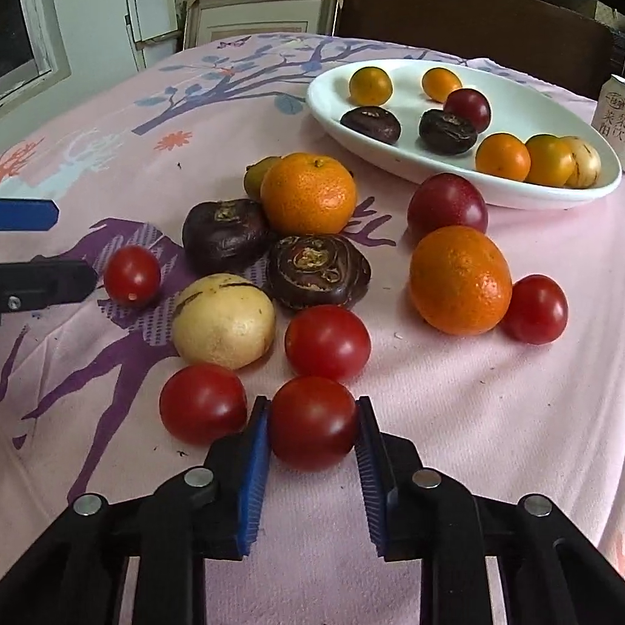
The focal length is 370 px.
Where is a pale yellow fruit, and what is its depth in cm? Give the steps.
Location: (222, 314)
Endpoints: (174, 313), (275, 328)
Size in the image = sqrt((275 - 174)**2 + (328 - 313)**2) = 102 px
Physical size ~ 3.8 cm
Distance from the camera = focal length * physical size / size in the image = 370 * 3.8 / 102 = 13.8 cm
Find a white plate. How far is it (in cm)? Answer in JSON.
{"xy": [522, 112], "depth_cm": 28.5}
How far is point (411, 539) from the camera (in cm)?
6.2
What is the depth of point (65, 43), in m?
0.794
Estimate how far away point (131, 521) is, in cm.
6.5
